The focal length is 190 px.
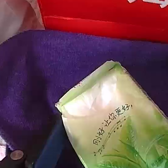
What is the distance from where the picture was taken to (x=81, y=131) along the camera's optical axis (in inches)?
4.26

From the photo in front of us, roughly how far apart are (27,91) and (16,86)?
1.0 cm

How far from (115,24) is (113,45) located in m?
0.018

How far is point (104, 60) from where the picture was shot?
153mm

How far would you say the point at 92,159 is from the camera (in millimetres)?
100

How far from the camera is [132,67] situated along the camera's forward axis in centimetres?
15.6

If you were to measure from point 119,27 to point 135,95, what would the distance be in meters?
0.066

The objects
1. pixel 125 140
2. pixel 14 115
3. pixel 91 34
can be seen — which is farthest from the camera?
pixel 91 34

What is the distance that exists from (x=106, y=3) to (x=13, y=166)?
11.3cm

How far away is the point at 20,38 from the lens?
0.469 feet

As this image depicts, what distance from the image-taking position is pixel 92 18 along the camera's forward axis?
5.48 inches

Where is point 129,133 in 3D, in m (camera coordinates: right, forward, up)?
(0.024, 0.097, -0.027)

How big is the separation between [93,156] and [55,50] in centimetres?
8.9

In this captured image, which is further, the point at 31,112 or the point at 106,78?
the point at 31,112

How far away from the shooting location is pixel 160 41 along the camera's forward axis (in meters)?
0.154

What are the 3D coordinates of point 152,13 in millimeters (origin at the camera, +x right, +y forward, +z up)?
(49, 125, 52)

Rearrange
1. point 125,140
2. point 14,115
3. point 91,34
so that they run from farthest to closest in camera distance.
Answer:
point 91,34, point 14,115, point 125,140

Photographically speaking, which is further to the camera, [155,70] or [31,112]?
[155,70]

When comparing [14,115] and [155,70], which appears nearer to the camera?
[14,115]

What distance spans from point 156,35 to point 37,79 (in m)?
0.105

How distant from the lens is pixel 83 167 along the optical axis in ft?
0.452

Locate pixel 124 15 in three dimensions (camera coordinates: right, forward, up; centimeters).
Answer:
(2.9, 13.2, 5.1)

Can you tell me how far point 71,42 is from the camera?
15.1 cm
